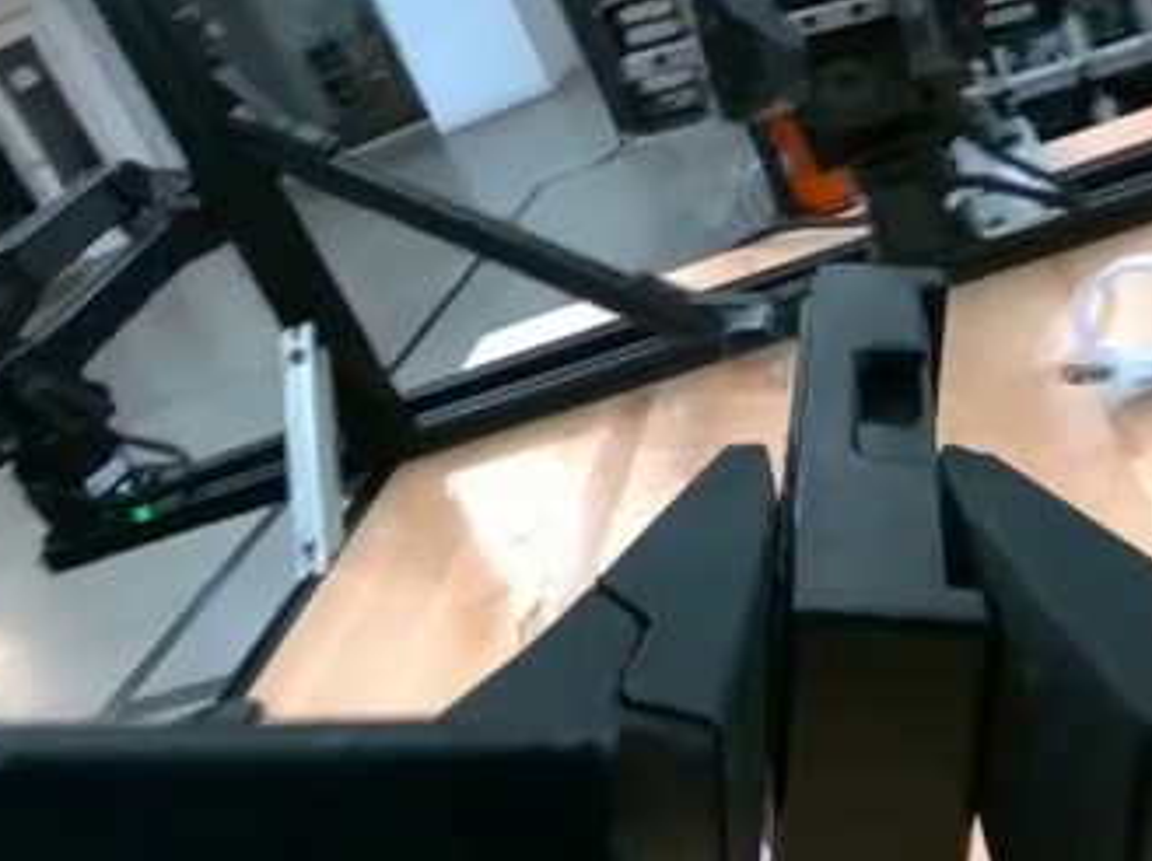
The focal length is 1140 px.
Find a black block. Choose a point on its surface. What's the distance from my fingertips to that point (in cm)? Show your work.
Where the fingertips would meet: at (846, 493), depth ≈ 10.9 cm
Black block: at (866, 484), depth ≈ 9.3 cm
Forward = object depth - fingertip depth = 9.3 - 10.9 = -1.6 cm
Right of the fingertips ≈ 0.0 cm
Down from the fingertips ≈ -0.3 cm
Straight-line distance = √(forward² + right² + down²) = √((-1.6)² + 0.0² + (-0.3)²) = 1.6 cm
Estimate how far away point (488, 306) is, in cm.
334.6
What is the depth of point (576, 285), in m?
0.65
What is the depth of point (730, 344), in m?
0.64
